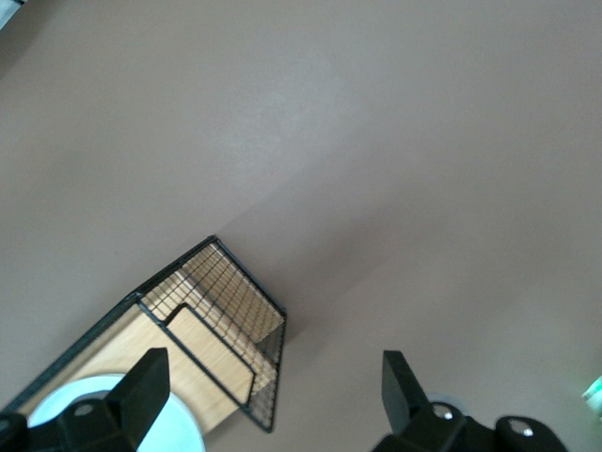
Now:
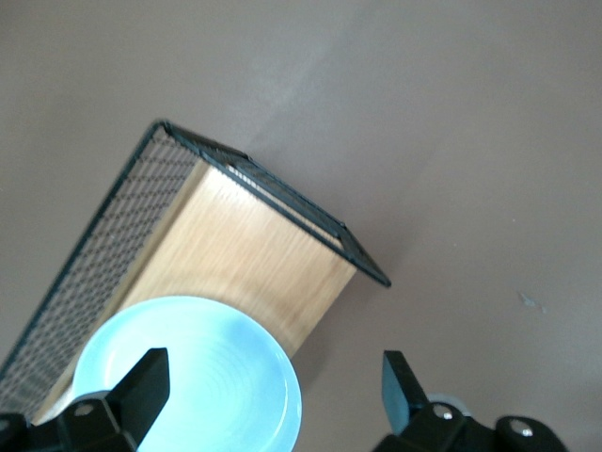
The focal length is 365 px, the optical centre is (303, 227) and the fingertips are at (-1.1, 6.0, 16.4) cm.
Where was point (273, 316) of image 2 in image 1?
[198, 401]
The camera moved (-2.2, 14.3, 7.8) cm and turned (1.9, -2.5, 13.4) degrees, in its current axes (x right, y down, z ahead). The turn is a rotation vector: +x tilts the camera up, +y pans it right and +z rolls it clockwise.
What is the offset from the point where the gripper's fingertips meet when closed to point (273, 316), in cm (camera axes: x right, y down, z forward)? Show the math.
In image 1: (198, 401)
Lens distortion: small
With the camera's turn undone = (198, 401) rotated by (-1.9, 2.5, -13.4) degrees = (258, 432)
Disparity in y = 432 - 316 = 116 px
Pixels from centre = 432 - 227 = 205 px
Depth = (focal length * move down - pixels from centre * move ahead) / disparity = (365 * 14.3 - 205 * 7.8) / 116 = (5219.5 - 1599) / 116 = 3620.5 / 116 = 31.2 cm
Right of the camera = (x - centre x) * depth / focal length = (273 - 303) * 31.2 / 365 = -2.6 cm
Down from the camera = (y - centre y) * depth / focal length = (316 - 227) * 31.2 / 365 = 7.6 cm
From the fingertips = (right, down, depth) - fingertips = (-2.6, 7.6, 31.2) - (-1.1, 6.0, 16.4) = (-1.5, 1.6, 14.8) cm
Between the fingers? no
